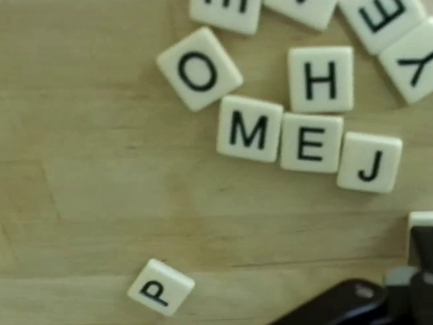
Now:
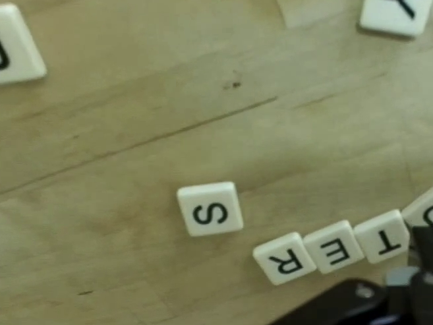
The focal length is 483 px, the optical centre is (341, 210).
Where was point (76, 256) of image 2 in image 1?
hidden
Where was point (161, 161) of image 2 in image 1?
hidden
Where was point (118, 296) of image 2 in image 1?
out of view
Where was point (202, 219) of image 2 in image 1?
out of view
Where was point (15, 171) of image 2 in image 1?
[312, 249]
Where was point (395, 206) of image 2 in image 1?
out of view
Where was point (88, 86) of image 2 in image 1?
[409, 205]
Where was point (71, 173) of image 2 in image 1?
[353, 261]
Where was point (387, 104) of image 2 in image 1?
out of view
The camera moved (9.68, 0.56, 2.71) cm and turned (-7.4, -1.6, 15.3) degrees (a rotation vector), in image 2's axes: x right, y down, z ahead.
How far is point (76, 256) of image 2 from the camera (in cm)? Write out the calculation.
In image 1: hidden, so can't triangulate
Depth by eye ~ 17.2 cm
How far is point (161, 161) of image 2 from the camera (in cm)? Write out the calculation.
In image 1: hidden, so can't triangulate
Depth by eye ~ 15.6 cm
